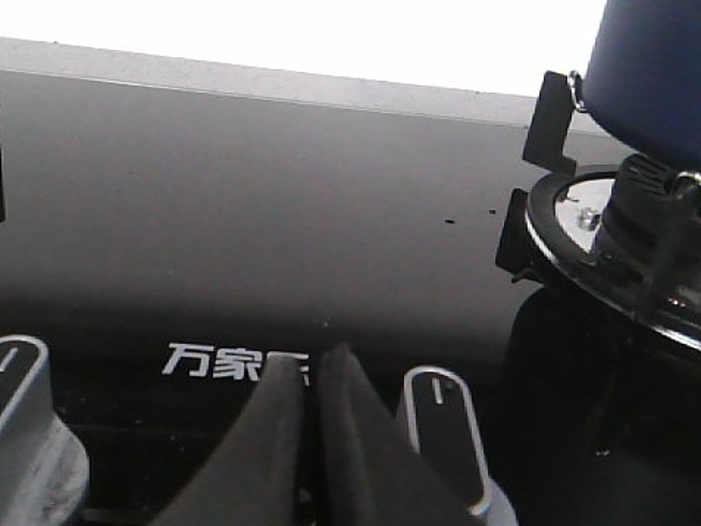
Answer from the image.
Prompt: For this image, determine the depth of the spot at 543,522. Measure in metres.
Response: 0.204m

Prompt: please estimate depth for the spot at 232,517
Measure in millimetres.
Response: 72mm

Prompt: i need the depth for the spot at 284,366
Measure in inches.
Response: 4.2in

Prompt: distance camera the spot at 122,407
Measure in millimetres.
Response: 216mm

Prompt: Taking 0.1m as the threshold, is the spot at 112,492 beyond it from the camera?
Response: yes

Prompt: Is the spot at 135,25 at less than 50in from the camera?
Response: yes

